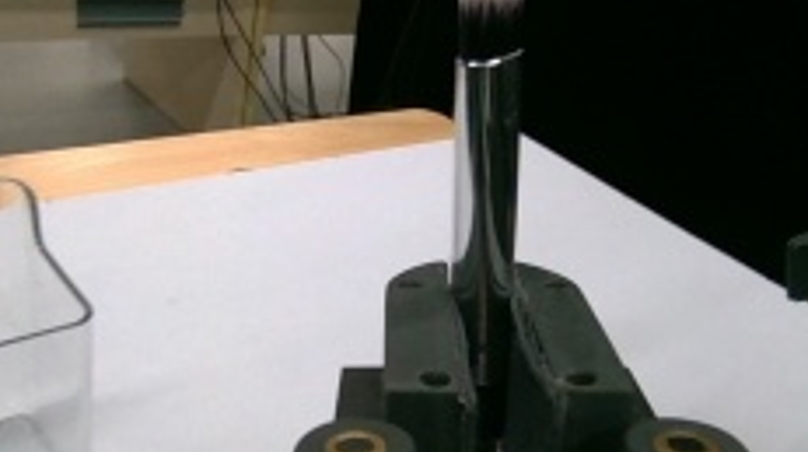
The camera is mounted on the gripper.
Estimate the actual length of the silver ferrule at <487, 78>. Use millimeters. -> 40 millimeters
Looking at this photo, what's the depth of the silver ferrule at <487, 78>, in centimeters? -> 8.7 centimeters
